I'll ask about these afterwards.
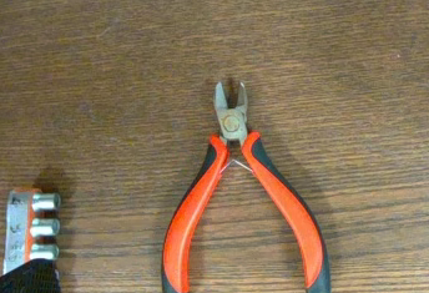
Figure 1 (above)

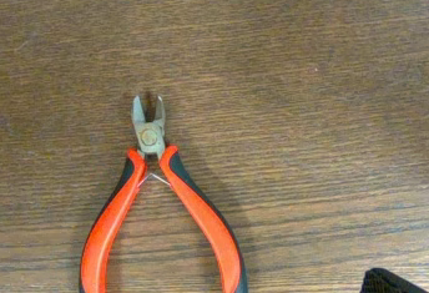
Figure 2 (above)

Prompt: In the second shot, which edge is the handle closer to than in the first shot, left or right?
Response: left

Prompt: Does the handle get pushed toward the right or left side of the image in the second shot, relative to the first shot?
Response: left

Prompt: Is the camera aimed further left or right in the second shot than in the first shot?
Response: right

